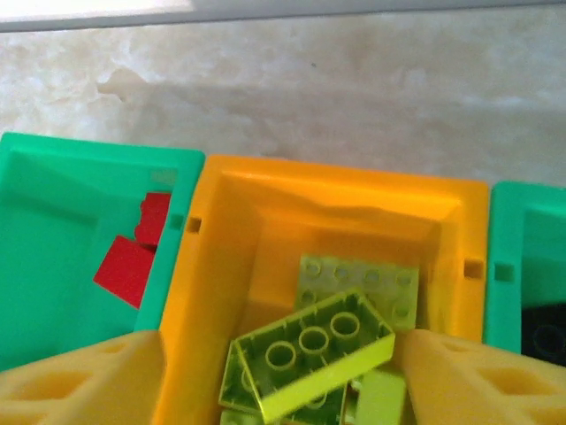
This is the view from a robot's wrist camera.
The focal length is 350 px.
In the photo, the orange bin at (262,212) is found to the left of the gripper.
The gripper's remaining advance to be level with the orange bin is 11.6 cm.
